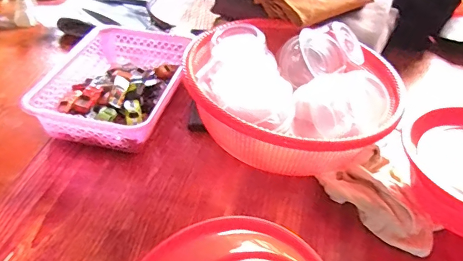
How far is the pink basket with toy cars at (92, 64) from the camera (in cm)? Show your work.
Edges: (26, 92), (160, 117)
Real size ≈ 24.9 cm
Size in the image = sqrt((160 - 26)^2 + (117 - 92)^2) = 136 px
Focal length ≈ 430 px
Distance from the camera = focal length * real size / size in the image = 430 * 24.9 / 136 = 78.7 cm
